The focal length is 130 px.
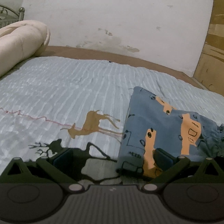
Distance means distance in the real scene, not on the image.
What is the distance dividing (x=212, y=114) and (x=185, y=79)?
0.744 m

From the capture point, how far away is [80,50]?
1078 millimetres

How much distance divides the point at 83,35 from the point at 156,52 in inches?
31.87

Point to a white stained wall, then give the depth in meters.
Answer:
(112, 25), 1.129 meters

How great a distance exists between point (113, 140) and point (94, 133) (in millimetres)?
30

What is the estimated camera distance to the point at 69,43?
1.253m

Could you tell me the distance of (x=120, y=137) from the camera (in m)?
0.182

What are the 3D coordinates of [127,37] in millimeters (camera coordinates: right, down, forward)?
(157, -788, 1192)

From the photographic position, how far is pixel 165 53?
1238mm

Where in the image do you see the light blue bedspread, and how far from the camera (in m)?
[60, 89], 0.286 m

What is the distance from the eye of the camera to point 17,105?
209 millimetres

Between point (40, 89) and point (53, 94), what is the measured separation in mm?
51

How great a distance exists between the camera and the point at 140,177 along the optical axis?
126 mm

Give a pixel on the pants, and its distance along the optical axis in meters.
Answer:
(167,130), 0.180 meters

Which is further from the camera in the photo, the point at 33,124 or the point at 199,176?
the point at 33,124

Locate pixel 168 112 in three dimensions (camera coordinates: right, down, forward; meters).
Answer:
(0.097, 0.000, 0.207)

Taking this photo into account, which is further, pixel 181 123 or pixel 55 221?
pixel 181 123

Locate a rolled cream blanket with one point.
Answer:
[3,50]

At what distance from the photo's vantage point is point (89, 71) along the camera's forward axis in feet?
1.427

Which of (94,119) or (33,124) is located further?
(94,119)

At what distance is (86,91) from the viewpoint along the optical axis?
29.6 cm
